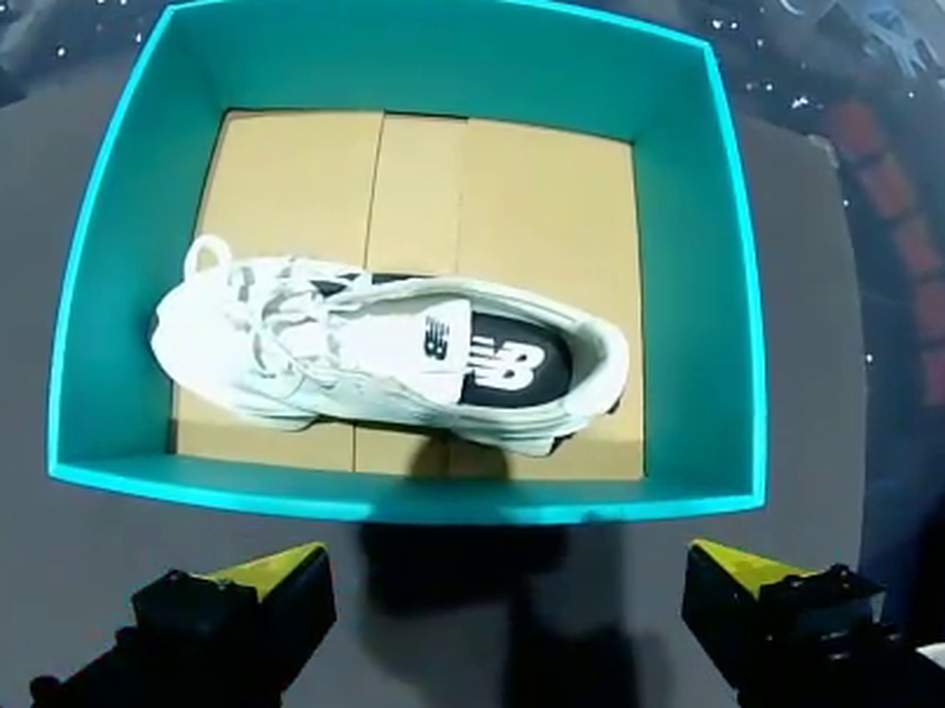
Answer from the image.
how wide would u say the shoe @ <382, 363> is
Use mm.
Somewhere near 73 mm.
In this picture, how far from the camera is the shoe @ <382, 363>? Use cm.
The depth is 24.3 cm.
